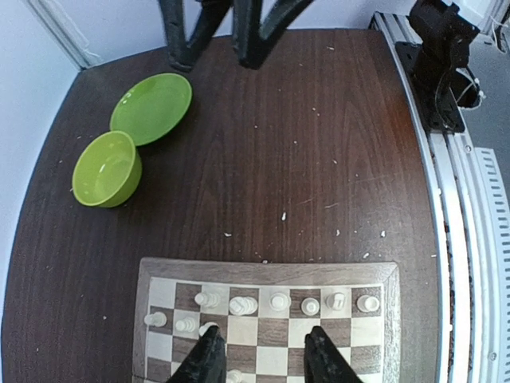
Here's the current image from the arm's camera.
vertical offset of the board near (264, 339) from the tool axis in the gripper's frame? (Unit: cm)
Move the gripper 13.6 centimeters down.
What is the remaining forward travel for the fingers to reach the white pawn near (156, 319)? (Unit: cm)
10.7 centimeters along the approach axis.
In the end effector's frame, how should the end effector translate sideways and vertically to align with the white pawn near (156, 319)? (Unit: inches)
You'd move 4.4 inches left and 5.0 inches down.
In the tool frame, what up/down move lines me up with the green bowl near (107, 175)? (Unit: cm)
It's 2.7 centimeters down.
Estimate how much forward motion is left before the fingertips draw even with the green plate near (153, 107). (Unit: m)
Something like 0.366 meters.
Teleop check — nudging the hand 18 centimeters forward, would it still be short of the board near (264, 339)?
no
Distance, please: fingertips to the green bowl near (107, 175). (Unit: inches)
approx 14.3 inches
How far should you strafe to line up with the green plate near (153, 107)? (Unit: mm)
187 millimeters left.
